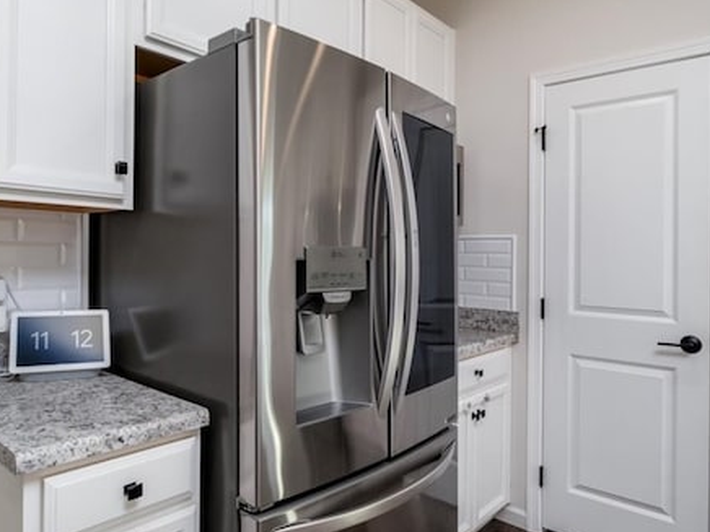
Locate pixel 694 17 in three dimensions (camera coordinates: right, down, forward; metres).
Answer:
(1.33, -0.99, 2.26)

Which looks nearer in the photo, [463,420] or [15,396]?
[15,396]

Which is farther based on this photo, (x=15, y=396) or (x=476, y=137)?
(x=476, y=137)

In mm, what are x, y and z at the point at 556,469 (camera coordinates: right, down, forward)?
(906, 932, 2549)

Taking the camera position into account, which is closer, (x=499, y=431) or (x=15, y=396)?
(x=15, y=396)

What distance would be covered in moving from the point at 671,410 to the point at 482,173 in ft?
4.31

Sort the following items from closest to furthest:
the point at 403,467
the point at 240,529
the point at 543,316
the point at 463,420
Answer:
the point at 240,529, the point at 403,467, the point at 463,420, the point at 543,316

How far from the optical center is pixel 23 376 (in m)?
1.34

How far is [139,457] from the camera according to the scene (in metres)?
1.04

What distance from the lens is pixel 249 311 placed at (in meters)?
1.09

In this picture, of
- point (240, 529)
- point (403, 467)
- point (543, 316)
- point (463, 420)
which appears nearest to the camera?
point (240, 529)

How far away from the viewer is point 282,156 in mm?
1134

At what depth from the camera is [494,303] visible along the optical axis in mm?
2726

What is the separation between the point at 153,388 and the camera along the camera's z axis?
4.40 feet

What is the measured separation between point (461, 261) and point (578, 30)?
119 cm

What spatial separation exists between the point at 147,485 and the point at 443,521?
3.26 ft

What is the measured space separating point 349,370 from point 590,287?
154cm

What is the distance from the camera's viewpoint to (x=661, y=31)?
91.8 inches

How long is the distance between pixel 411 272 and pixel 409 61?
4.56ft

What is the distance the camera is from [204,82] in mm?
1198

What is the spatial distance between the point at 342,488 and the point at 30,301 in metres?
1.06

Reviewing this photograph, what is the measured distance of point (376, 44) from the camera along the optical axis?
2.20m

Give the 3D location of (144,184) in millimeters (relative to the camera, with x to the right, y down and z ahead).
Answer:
(-579, -224, 1381)
